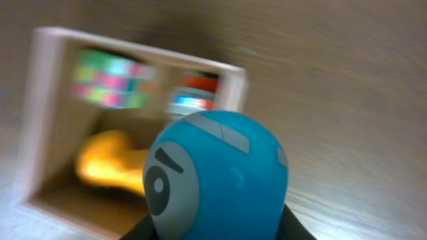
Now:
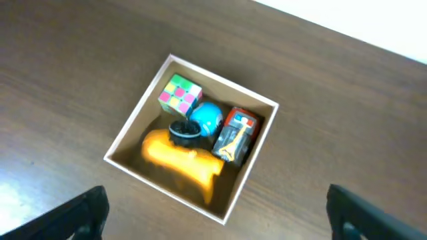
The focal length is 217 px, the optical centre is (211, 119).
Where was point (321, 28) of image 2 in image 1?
out of view
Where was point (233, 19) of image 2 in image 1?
out of view
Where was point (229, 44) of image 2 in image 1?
out of view
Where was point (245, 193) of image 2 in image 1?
hidden
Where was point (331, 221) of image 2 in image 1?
on the gripper
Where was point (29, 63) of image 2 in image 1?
out of view
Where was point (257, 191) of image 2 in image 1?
hidden
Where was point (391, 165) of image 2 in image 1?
out of view
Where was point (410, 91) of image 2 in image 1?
out of view
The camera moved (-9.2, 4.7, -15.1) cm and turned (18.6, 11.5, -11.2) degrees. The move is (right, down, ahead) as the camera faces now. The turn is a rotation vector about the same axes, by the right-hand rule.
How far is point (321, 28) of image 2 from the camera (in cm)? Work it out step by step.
Match in image 1: out of view, so can't triangulate
Depth ≈ 49.5 cm
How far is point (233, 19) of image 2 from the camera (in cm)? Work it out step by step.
Match in image 1: out of view, so can't triangulate
Depth ≈ 49.8 cm
